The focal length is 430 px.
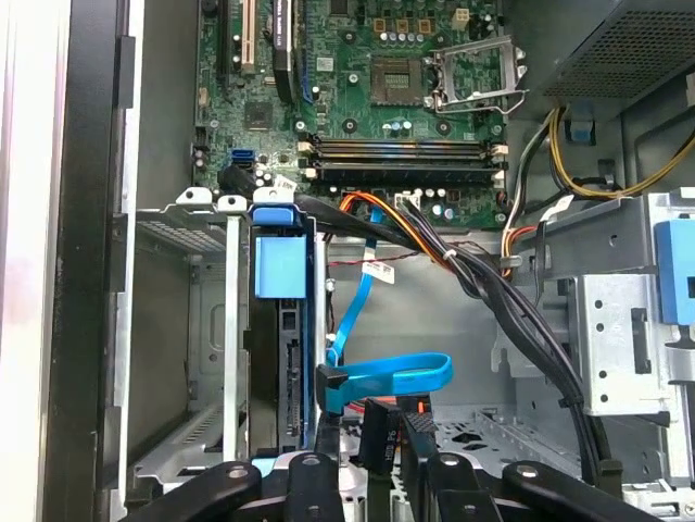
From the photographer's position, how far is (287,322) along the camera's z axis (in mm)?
189

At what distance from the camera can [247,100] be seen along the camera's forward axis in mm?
336

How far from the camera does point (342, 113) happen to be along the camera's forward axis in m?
0.340

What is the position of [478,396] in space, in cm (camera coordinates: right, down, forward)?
(10.6, 10.3, 34.2)

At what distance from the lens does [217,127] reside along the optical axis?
1.089 feet

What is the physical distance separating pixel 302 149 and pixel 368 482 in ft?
0.754

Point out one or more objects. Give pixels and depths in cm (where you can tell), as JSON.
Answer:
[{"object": "disk", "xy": [285, 359], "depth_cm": 18.8}, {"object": "blue data cable", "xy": [390, 376]}]

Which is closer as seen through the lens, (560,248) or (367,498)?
(367,498)

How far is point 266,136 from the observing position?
0.334 m

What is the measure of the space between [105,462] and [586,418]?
21.2 cm

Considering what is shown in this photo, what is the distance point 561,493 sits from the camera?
10.0cm

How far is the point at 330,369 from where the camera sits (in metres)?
0.148

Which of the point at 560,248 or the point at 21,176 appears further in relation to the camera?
the point at 560,248

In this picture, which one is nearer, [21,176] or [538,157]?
[21,176]

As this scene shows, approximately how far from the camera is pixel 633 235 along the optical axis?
20.4cm

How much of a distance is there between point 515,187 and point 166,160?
10.26 inches

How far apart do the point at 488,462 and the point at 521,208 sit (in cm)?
18.9

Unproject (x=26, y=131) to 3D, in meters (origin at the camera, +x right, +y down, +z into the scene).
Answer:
(-0.126, -0.054, 0.168)
